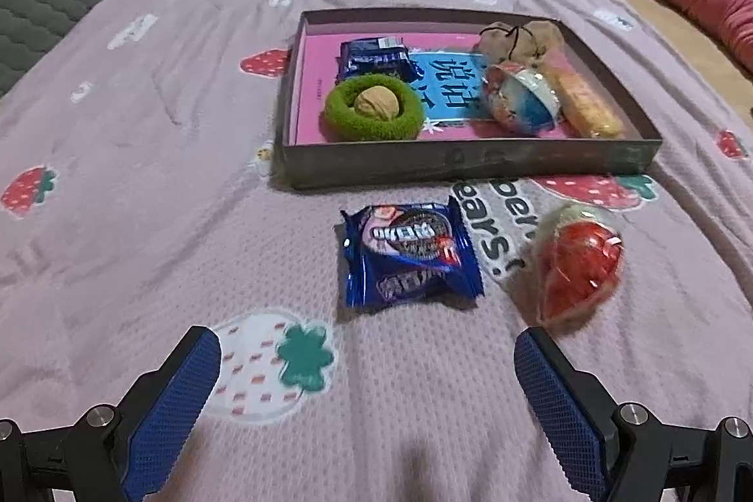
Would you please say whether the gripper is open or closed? It is open.
Could you estimate how far the blue cookie packet at pixel column 408, row 254 is from the camera? Tell me briefly. Its depth is about 20.2 cm.
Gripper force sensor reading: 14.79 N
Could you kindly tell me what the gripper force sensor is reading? The gripper force sensor is reading 14.79 N.
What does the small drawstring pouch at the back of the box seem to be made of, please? It seems to be made of a coarse, burlap-like fabric.
Looking at the picture, what's the actual width of the blue cookie packet at pixel column 408, row 254? Tell me briefly. Close to 7.2 cm.
From the camera, how far is the tray at pixel column 461, row 163? Tell me briefly. About 27.1 cm.
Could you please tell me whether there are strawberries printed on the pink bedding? Yes, there are.
